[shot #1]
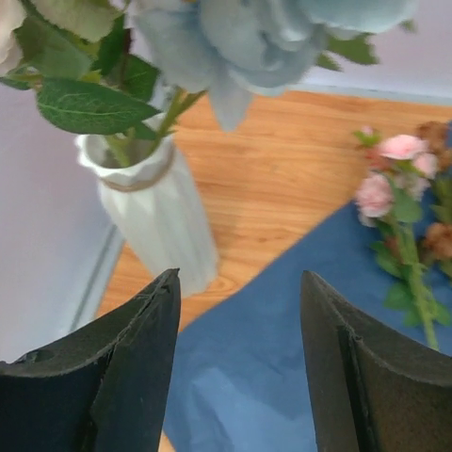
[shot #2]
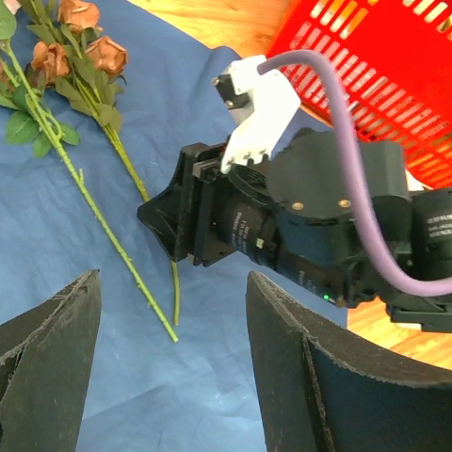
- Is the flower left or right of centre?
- left
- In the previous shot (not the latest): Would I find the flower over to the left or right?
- right
